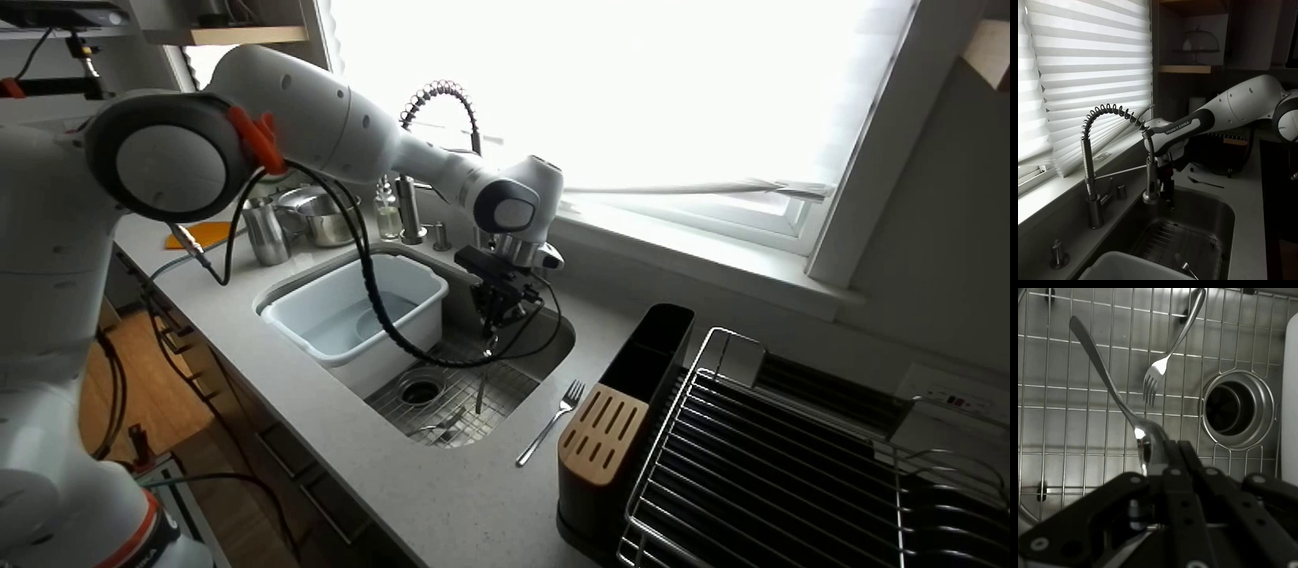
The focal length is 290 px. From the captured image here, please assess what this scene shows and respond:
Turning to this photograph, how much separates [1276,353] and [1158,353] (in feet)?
0.621

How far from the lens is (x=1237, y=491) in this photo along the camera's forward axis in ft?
0.356

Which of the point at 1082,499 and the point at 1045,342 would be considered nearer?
the point at 1082,499

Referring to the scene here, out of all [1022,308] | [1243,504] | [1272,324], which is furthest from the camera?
[1272,324]

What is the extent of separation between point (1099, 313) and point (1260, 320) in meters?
0.242

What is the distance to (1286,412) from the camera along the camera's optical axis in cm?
43.6

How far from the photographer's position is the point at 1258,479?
12.4 centimetres

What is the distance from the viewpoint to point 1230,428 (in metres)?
0.474

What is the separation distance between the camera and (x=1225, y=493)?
10.7 cm

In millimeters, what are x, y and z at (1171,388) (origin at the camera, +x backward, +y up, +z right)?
(-414, 57, 19)

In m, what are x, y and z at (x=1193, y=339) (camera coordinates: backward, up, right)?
(-0.418, 0.127, 0.050)

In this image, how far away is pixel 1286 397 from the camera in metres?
0.439

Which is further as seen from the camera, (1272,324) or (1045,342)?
(1272,324)

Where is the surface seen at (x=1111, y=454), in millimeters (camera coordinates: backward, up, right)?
(-388, -36, -65)

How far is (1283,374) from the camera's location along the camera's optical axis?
44.5 cm

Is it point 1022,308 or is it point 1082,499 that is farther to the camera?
point 1022,308

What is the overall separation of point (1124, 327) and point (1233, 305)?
16.7 centimetres

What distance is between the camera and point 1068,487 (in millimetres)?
373

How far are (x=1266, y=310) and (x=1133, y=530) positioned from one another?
16.92 inches

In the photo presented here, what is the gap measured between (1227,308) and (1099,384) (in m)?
0.218

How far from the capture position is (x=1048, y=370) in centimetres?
35.4

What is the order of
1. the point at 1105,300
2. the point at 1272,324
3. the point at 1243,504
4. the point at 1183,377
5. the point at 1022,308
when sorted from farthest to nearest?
the point at 1272,324
the point at 1183,377
the point at 1105,300
the point at 1022,308
the point at 1243,504
